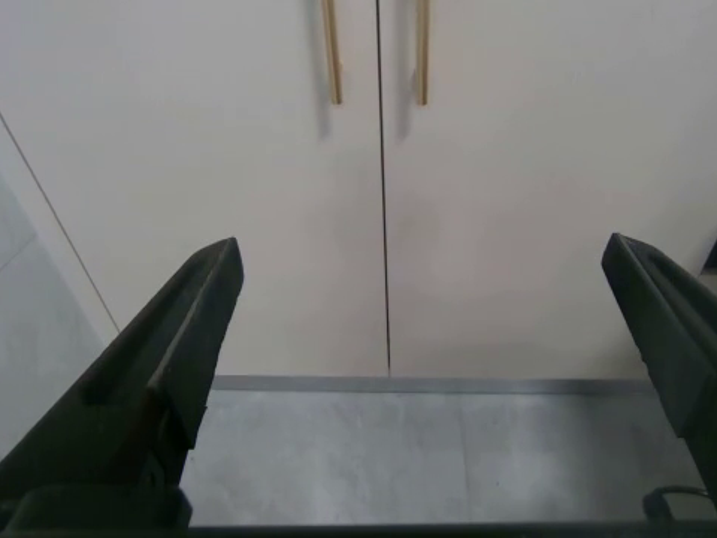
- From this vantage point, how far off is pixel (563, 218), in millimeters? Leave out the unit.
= 577
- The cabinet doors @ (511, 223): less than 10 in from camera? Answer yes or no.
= no
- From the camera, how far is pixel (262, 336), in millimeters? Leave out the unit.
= 750
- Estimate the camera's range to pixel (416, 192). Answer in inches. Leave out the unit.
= 22.4
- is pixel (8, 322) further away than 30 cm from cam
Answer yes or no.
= yes
